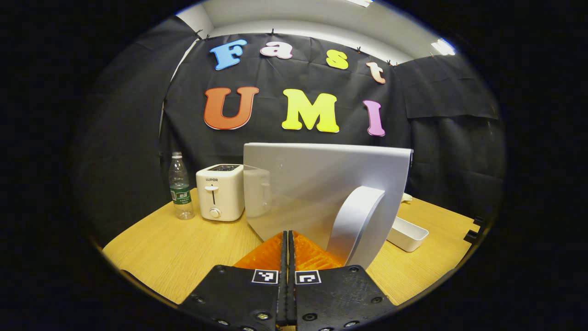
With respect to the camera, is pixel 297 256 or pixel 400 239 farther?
pixel 400 239

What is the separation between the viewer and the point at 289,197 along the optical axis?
188 millimetres

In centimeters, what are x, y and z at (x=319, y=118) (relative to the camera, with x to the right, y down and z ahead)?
(16.6, -33.2, 81.4)

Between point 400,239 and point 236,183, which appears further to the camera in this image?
point 236,183

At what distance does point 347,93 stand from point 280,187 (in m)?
0.96

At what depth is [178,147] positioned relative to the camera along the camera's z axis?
66.5 cm

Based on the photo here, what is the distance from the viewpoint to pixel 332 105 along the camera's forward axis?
0.82 m

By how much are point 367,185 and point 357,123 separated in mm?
884

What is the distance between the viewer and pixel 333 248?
10.7 centimetres

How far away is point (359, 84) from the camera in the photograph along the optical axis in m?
0.83

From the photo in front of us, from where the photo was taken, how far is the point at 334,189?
13.7 cm

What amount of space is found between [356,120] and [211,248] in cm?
101.3

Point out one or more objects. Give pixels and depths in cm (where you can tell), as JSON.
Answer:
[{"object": "white toaster", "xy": [220, 192], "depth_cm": 33.7}, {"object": "water bottle", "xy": [180, 186]}]

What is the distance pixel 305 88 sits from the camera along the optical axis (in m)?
0.79

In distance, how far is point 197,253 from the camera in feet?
0.68

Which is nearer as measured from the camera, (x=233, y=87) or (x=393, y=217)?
(x=393, y=217)

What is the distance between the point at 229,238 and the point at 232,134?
623 mm

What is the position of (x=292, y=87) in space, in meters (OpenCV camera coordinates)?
(0.011, -0.560, 0.773)
